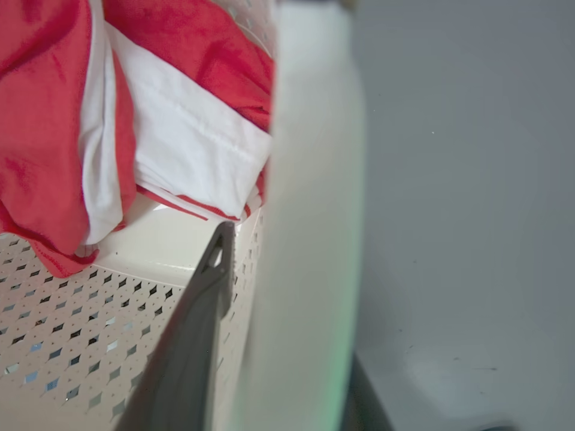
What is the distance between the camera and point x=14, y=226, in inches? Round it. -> 7 inches
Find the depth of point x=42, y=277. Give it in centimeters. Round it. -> 18 centimeters
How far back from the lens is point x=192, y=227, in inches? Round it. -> 8 inches
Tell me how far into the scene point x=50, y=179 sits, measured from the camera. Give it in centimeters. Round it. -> 15 centimeters
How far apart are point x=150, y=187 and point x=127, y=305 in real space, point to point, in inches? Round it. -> 3 inches
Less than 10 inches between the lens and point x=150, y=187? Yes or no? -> yes
